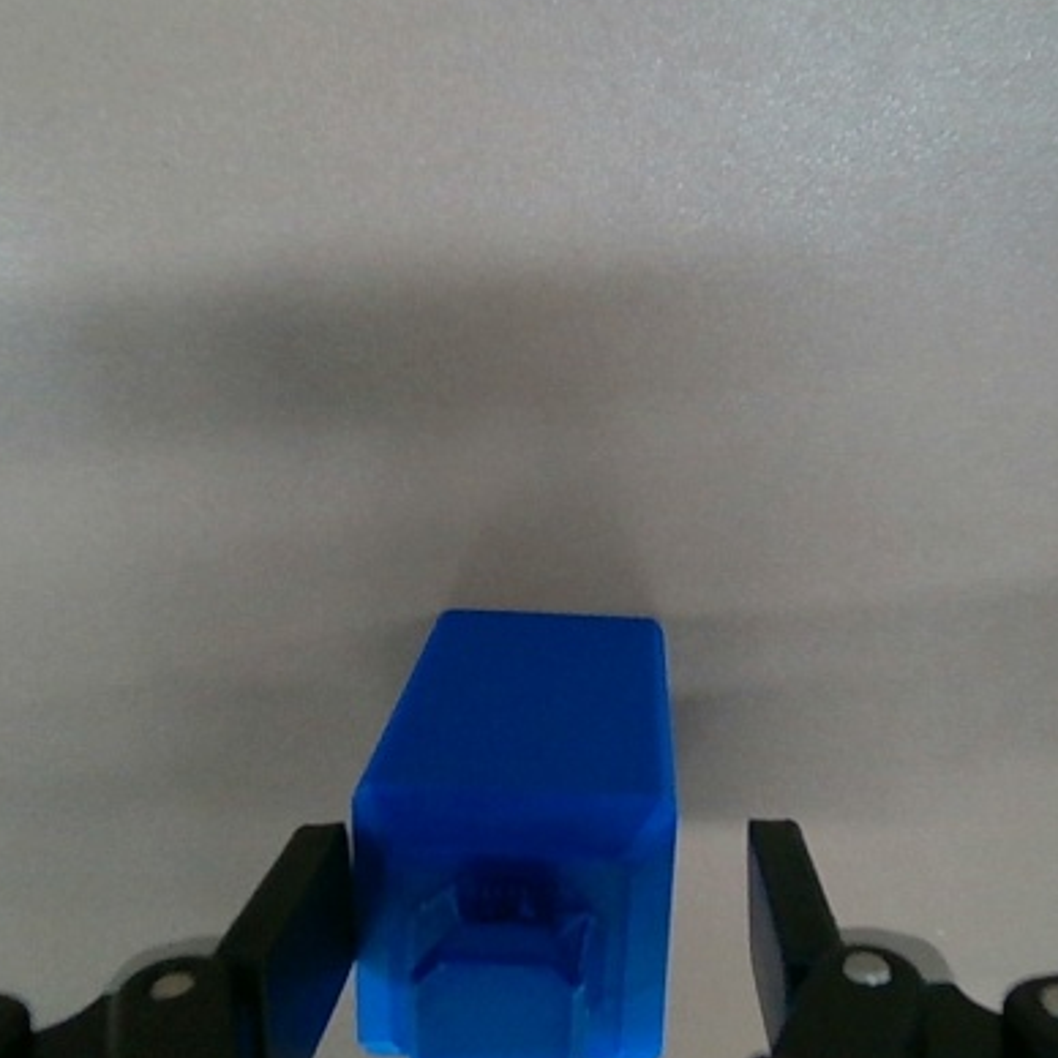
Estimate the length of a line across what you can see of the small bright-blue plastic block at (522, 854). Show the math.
Physical size ~ 4.4 cm
Opposite edges: (350, 854), (674, 854)
Apparent size = 674 - 350 = 324 px
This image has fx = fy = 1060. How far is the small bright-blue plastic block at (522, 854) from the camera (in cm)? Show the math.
Distance from the camera = focal length * physical size / apparent size = 1060 * 4.4 / 324 = 14.4 cm
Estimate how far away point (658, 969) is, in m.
0.146
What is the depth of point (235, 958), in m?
0.112
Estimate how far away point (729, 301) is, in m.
0.195
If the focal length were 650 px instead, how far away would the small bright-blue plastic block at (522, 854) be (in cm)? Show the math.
Distance from the camera = focal length * physical size / apparent size = 650 * 4.4 / 324 = 8.8 cm
